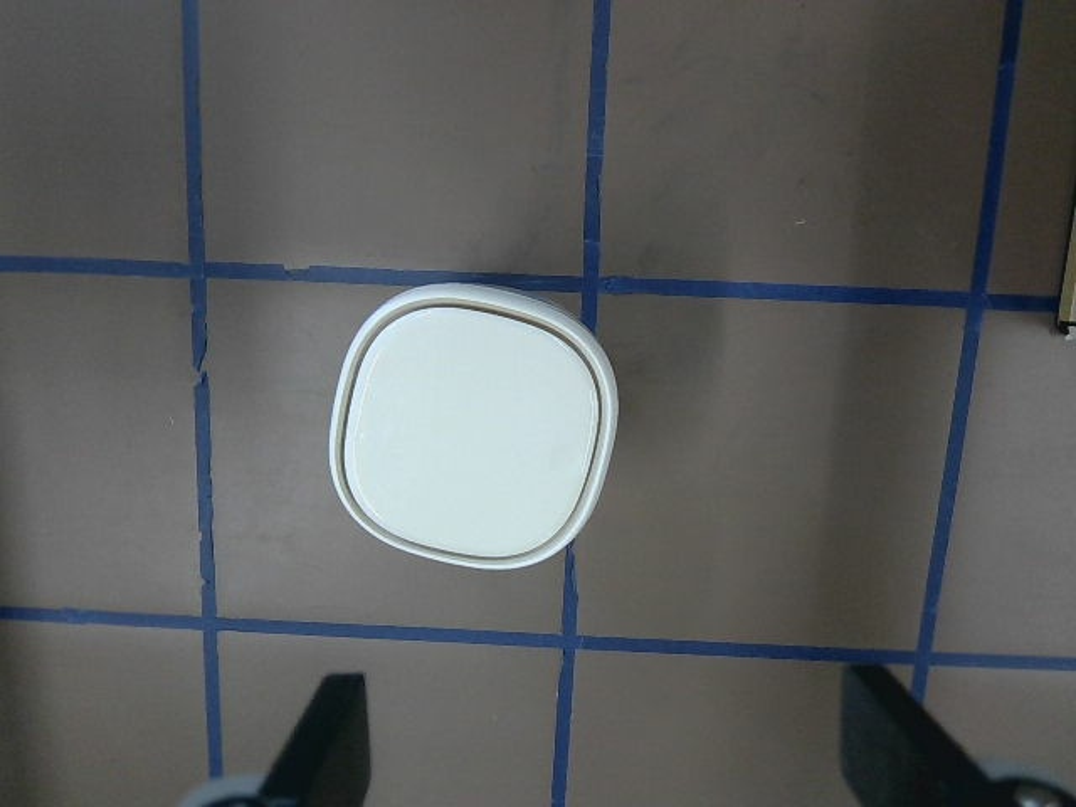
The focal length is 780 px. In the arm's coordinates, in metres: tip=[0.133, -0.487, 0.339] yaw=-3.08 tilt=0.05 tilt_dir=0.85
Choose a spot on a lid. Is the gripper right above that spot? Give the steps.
Lid: at (476, 407)
Going straight down, the gripper lands at: (584, 472)
Offset right in the image ≈ -0.049 m
Offset up in the image ≈ 0.032 m
Image right, in the arm's axes = (cos(yaw), sin(yaw)) = (cos(-3.08), sin(-3.08)) = (-0.998, -0.062)
Image up, in the arm's axes = (-sin(yaw), cos(yaw)) = (0.062, -0.998)
Move = offset right × image right + offset up × image up = -0.049 × (-0.998, -0.062) + 0.032 × (0.062, -0.998) = (0.051, -0.029) m
Target = tip + move = (0.133, -0.487) + (0.051, -0.029) = (0.184, -0.516) m
Length of the move = √(0.051² + (-0.029)²) = 0.059 m
Lined up (within 0.02 m)? 0.059 ≥ 0.02, so no
